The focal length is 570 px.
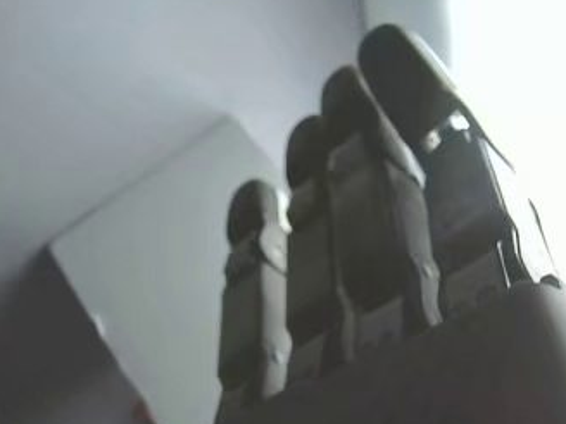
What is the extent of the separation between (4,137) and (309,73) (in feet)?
0.653

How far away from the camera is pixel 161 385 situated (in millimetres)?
282

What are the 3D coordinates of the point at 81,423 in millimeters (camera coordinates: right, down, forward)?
(-189, 198, 512)

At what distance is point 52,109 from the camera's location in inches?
11.76

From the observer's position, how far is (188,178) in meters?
0.356

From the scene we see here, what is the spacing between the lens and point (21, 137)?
29.6 cm

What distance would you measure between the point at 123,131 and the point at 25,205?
7.0cm

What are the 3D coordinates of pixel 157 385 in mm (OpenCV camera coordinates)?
(-64, 89, 283)

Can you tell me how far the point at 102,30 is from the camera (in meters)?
0.289

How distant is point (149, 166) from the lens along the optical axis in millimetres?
361

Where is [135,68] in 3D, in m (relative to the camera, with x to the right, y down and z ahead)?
(-0.079, -0.076, 0.314)

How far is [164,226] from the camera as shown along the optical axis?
0.339 m

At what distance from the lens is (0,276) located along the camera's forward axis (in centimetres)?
34.5

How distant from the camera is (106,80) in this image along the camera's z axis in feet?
1.005

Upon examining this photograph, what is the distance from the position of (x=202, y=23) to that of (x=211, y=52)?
19mm

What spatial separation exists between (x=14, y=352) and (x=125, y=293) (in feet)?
0.456
